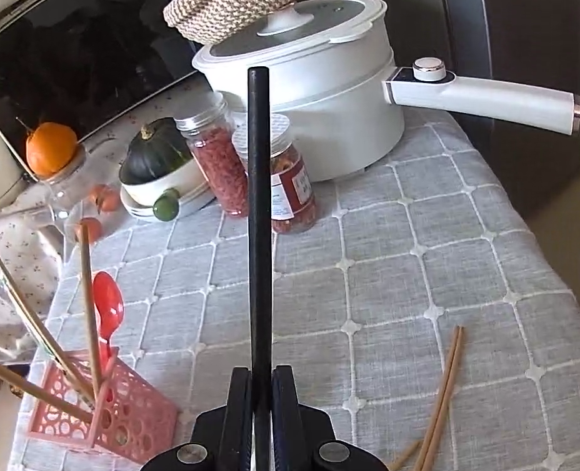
the black chopstick at pixel (259, 215) depth estimate (meters): 0.10
viewer distance to the spot at pixel (139, 64) (meters): 0.54
the pink basket at pixel (130, 415) depth from viewpoint (meters): 0.24
deeper of the red spoon at pixel (108, 306) and the spot at pixel (499, 106): spot at pixel (499, 106)
the spot at pixel (63, 136) distance from viewpoint (meters): 0.45
the spot at pixel (389, 278) camera depth (meters): 0.34
distance from the black chopstick at pixel (259, 215) to the red spoon at pixel (108, 306) (meters): 0.17
